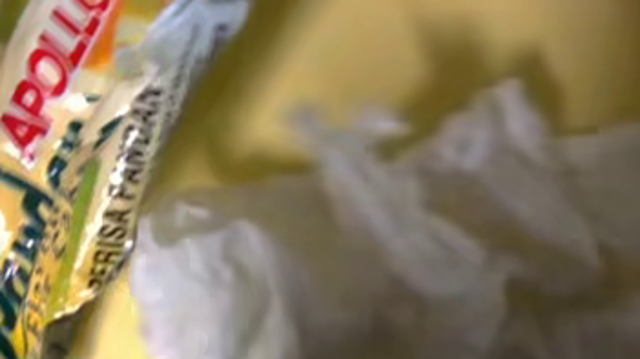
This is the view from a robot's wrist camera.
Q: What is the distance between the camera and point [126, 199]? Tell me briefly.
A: The camera is separated from point [126, 199] by 96 millimetres.
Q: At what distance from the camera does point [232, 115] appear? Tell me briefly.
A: Point [232, 115] appears at a camera distance of 99 millimetres.
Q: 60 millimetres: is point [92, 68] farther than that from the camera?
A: yes
